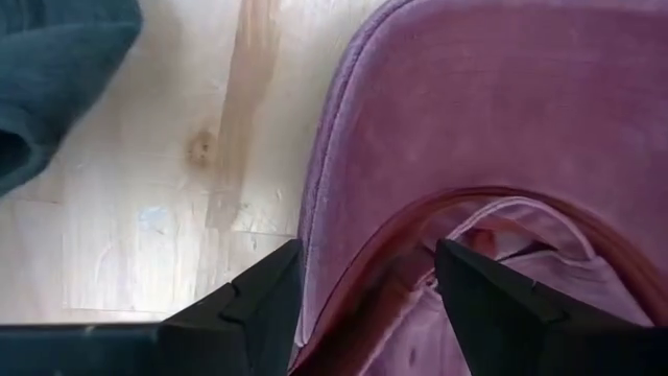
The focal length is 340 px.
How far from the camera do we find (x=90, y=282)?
133 millimetres

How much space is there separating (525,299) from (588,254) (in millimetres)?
112

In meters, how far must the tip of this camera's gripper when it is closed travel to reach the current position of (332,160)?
0.037

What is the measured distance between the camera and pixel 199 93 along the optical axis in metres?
0.115

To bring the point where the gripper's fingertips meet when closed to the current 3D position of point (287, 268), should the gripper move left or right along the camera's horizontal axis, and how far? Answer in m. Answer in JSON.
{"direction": "left", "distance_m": 0.022}

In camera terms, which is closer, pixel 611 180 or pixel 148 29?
pixel 148 29

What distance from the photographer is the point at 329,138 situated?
0.410 feet

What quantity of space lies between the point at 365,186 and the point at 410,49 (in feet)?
0.175

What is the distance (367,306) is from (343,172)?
2.25 inches

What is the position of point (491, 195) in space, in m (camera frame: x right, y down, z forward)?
(0.067, 0.002, 0.147)

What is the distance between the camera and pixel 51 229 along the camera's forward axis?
0.121 metres

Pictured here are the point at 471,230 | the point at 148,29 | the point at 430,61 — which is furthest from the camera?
the point at 471,230

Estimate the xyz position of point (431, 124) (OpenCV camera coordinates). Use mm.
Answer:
(38, -27, 136)

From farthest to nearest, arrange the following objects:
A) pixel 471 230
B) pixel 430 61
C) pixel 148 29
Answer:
pixel 471 230
pixel 430 61
pixel 148 29

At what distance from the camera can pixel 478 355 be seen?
0.264ft

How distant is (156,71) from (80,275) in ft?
0.282

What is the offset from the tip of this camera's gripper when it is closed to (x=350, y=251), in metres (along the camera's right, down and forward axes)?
(-0.004, 0.006, 0.032)

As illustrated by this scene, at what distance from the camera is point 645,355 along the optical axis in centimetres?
4.1

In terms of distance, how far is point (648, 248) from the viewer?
15.0cm

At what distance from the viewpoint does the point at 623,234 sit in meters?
0.151

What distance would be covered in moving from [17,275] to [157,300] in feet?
0.160

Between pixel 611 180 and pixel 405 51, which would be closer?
pixel 405 51

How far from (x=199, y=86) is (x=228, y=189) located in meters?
0.039

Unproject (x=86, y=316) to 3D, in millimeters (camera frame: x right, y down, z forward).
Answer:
(-104, 52, 139)

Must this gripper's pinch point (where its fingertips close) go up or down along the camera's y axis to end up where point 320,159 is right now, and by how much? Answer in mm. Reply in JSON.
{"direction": "up", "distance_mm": 31}

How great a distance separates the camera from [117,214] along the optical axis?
0.125 m

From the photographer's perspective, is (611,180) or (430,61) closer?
(430,61)
